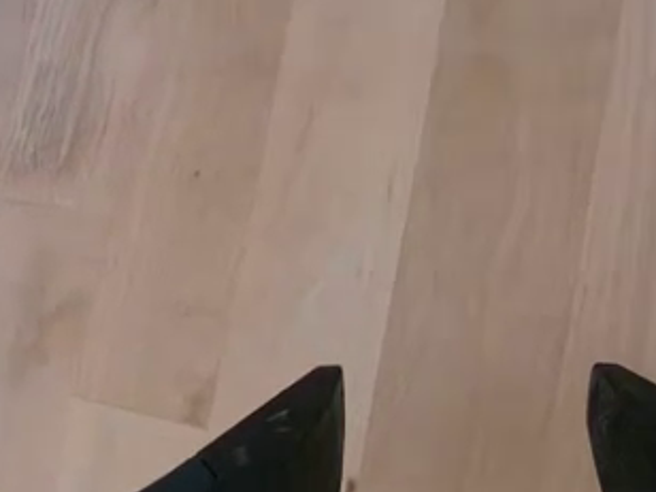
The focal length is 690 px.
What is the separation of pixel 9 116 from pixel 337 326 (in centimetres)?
13.4

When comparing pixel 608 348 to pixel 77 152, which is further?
pixel 77 152

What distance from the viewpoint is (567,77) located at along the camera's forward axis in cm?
17.7

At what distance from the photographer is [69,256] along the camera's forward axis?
22.1cm

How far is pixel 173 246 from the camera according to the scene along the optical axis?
0.209 m

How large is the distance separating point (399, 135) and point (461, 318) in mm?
53

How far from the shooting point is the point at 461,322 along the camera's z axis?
0.575 ft

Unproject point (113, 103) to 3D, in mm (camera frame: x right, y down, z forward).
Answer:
(-66, -44, 225)

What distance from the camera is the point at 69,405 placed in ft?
0.696

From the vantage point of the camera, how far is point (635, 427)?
0.082m

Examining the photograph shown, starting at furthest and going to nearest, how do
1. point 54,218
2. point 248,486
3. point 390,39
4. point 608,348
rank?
1. point 54,218
2. point 390,39
3. point 608,348
4. point 248,486

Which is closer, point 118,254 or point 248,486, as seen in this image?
point 248,486

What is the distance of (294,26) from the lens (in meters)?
0.208

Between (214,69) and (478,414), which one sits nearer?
(478,414)

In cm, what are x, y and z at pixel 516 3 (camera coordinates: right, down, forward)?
(5.1, -6.5, 18.5)

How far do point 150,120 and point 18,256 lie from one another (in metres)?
0.061

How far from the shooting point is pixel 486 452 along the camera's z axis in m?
0.167

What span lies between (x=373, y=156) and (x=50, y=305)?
0.110 m

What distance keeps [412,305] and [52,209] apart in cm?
12.0

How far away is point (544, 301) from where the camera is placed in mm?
169

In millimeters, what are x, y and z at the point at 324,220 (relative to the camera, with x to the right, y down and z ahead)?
(0, -7, 194)

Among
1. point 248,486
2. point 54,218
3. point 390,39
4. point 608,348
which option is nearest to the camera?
point 248,486

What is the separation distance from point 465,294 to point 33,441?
13.8cm
